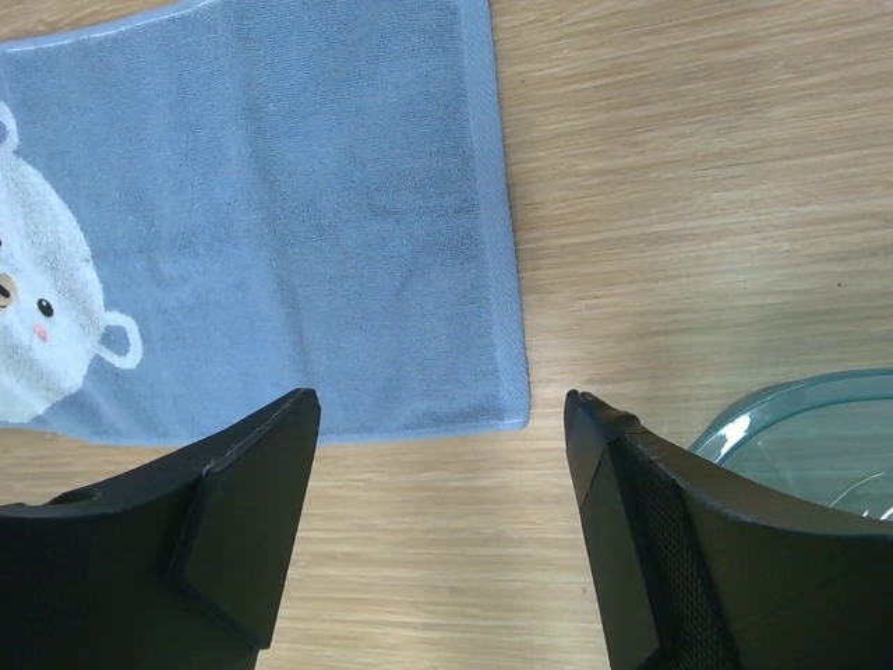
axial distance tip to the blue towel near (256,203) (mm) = 168
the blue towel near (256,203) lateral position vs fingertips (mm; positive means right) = -105
